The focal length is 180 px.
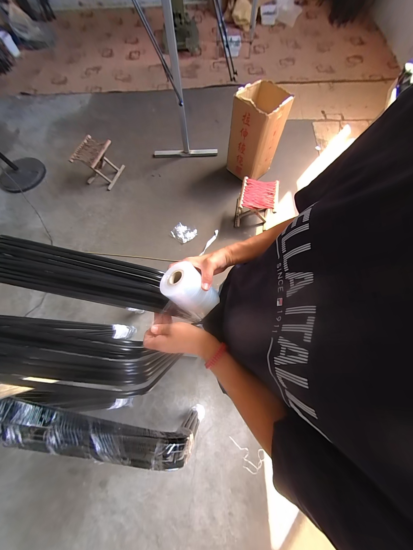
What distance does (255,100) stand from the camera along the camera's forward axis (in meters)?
1.252

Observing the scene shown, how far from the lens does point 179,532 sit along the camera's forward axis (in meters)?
0.907

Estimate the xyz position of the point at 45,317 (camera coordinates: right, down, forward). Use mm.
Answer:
(-1120, 296, 1274)

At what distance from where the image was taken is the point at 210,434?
1047 mm

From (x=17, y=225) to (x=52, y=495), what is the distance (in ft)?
6.075

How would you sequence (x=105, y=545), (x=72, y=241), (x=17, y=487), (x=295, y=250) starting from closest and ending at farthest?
(x=295, y=250)
(x=105, y=545)
(x=17, y=487)
(x=72, y=241)

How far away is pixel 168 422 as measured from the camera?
1.070 meters

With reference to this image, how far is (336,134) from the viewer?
1716 mm

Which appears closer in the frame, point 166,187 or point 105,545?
point 105,545

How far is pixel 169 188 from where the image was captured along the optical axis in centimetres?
165.7

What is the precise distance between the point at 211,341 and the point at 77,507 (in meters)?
1.408

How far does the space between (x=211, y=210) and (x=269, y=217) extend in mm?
482

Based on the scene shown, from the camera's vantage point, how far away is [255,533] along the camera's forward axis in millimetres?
909

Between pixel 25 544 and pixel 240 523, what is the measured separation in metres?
1.049

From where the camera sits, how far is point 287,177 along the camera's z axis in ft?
5.850

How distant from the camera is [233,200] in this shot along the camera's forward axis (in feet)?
5.211

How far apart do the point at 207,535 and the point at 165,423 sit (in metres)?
0.503

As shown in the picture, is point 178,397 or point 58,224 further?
point 58,224

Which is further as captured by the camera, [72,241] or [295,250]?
[72,241]

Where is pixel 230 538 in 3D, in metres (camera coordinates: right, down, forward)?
(0.116, 1.289, 0.890)

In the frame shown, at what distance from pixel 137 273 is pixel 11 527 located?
159.0 cm

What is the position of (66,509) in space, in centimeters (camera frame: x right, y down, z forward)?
(-71.5, 119.7, 93.1)

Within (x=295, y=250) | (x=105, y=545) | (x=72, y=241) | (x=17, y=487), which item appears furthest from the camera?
(x=72, y=241)
